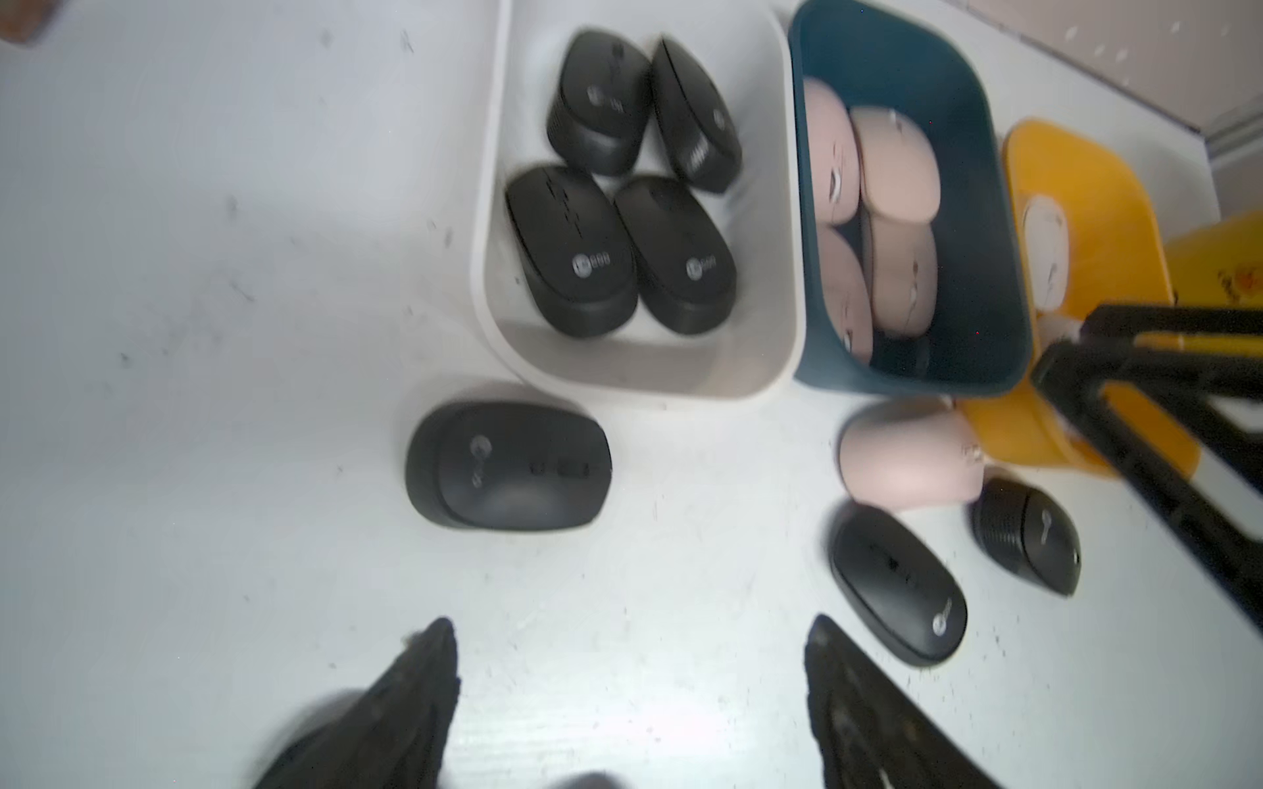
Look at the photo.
deeper of the pink mouse seen at (831, 135) and the black mouse seen at (510, 467):
The pink mouse
the black mouse seen at (510, 467) overall length:
97 millimetres
